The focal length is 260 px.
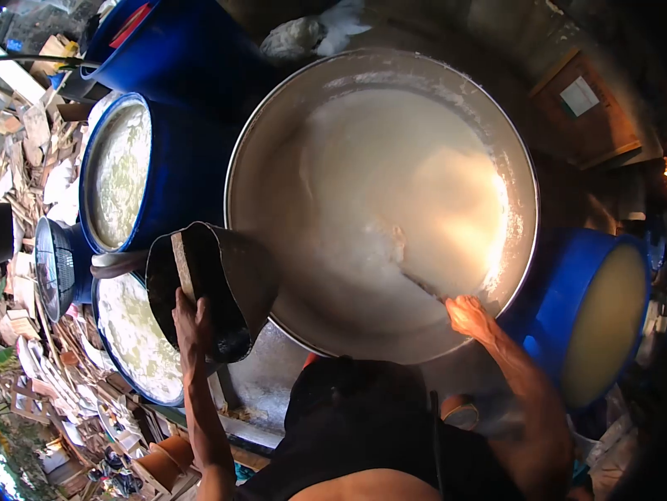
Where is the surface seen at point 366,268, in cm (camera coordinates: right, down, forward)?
(9.8, 5.4, 75.9)

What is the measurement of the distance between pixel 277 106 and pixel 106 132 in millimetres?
764

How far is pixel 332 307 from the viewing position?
0.714 meters

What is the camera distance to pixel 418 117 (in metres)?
0.683

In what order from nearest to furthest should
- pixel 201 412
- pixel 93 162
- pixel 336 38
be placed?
pixel 201 412 < pixel 93 162 < pixel 336 38

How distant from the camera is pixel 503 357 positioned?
1.244 ft

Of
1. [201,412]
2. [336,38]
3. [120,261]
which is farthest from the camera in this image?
[336,38]

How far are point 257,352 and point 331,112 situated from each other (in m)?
1.514

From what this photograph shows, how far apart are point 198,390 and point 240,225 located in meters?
0.441

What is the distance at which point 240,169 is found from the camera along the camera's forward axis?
0.611 m

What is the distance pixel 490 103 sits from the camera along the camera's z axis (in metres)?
0.465

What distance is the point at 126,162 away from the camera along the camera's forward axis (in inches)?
23.60

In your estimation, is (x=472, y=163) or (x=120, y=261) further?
(x=472, y=163)

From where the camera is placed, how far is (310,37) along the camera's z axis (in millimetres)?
1069

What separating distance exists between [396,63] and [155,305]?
845 mm

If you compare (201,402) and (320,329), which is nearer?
(201,402)

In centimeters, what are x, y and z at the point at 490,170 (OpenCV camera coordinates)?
(49.0, -24.3, 64.9)

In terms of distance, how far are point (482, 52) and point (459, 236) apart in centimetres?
93.3

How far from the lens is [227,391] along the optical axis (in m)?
1.533

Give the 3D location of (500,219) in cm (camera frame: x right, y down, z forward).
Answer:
(51.6, -9.3, 65.6)

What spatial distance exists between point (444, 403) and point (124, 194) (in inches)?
74.95

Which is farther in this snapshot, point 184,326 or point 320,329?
point 320,329

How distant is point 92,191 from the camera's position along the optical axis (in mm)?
670
